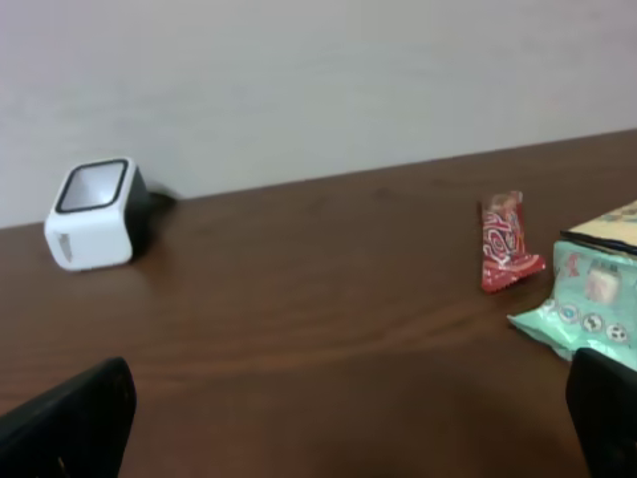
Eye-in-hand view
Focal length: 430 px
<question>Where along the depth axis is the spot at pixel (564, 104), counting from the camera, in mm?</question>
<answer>578 millimeters</answer>
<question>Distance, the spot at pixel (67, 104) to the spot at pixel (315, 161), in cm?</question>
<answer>32.1 centimeters</answer>
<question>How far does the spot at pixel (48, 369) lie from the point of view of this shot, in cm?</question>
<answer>37.3 centimeters</answer>
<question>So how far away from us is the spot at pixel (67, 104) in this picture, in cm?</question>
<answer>55.5 centimeters</answer>
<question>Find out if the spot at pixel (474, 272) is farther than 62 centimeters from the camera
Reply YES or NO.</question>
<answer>NO</answer>
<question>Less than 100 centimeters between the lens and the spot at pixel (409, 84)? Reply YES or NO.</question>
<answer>YES</answer>
